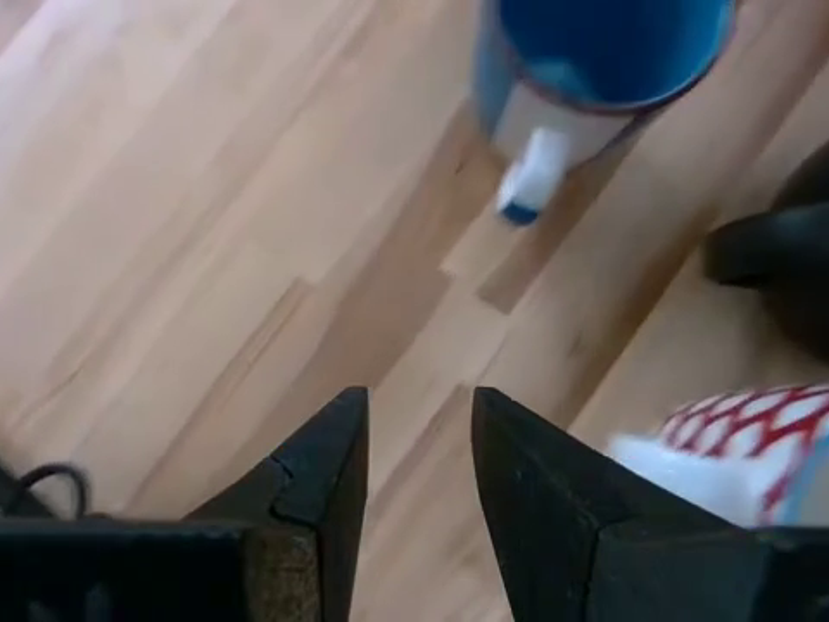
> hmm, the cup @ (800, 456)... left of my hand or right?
right
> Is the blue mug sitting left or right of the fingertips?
right
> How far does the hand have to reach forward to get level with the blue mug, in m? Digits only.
0.112
